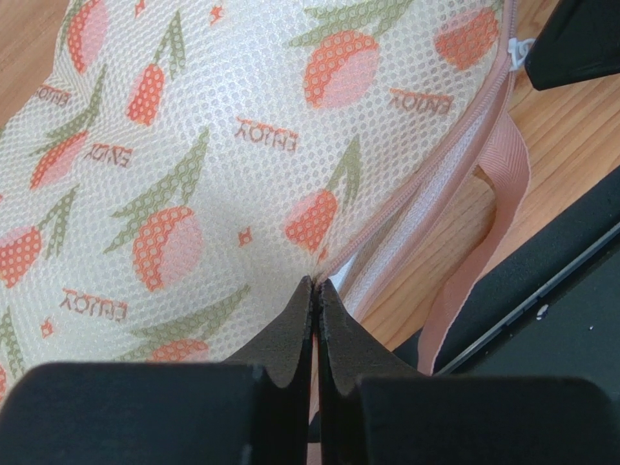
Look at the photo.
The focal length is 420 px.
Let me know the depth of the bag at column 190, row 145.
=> 5.9 inches
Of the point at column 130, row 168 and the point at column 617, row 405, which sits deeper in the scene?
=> the point at column 617, row 405
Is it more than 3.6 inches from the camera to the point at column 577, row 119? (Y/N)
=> Y
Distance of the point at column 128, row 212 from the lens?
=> 6.0 inches
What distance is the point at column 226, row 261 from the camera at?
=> 6.0 inches
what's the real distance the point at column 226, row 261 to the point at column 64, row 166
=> 3.0 inches
